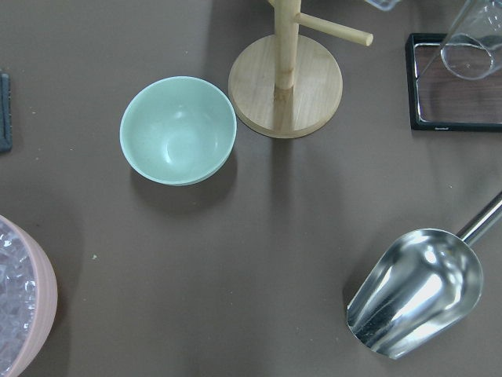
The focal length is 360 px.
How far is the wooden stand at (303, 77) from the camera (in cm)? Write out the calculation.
Physical size ~ 14.3 cm
Edge pixels: (247, 48), (341, 97)
Size in the image = sqrt((341 - 247)**2 + (97 - 48)**2) = 106 px
Distance from the camera = focal length * physical size / size in the image = 360 * 14.3 / 106 = 48.6 cm
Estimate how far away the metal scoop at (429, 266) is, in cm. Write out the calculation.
Physical size ~ 9.8 cm
Edge pixels: (408, 233), (462, 317)
Size in the image = sqrt((462 - 408)**2 + (317 - 233)**2) = 100 px
Distance from the camera = focal length * physical size / size in the image = 360 * 9.8 / 100 = 35.3 cm
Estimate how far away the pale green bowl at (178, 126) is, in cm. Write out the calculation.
Physical size ~ 13.3 cm
Edge pixels: (120, 130), (235, 130)
Size in the image = 235 - 120 = 115 px
Distance from the camera = focal length * physical size / size in the image = 360 * 13.3 / 115 = 41.6 cm
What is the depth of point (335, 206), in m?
0.437
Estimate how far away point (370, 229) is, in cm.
42.7
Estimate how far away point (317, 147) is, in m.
0.459
